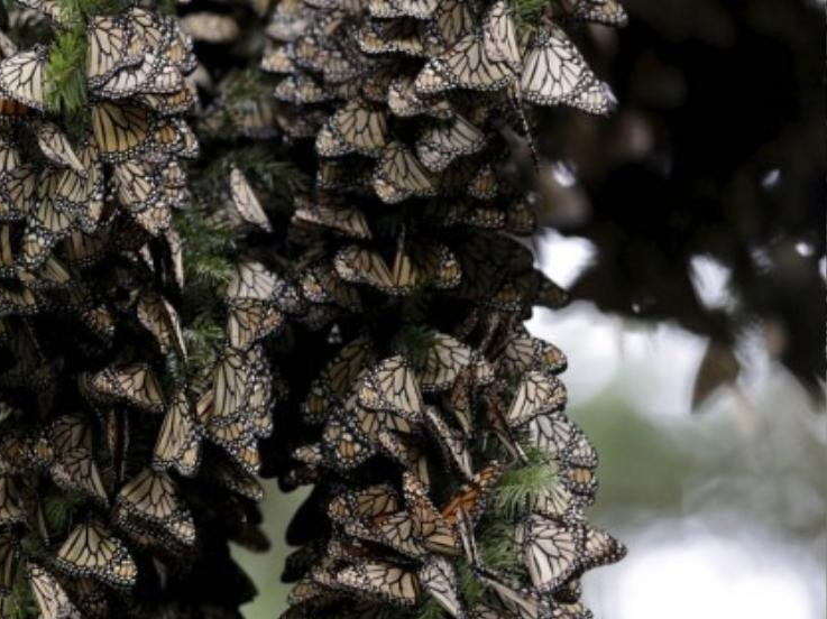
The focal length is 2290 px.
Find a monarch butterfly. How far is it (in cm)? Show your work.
Pixel: (237, 404)
Endpoints: (235, 458), (239, 351)
Size in pixels = √((239 - 235)² + (458 - 351)²) = 107 px
Physical size ≈ 5.0 cm
Depth = focal length × physical size / size in pixels = 2290 × 5.0 / 107 = 107.0 cm
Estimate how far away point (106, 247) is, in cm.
107.0
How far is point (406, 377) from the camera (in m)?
1.082
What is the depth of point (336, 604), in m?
1.084
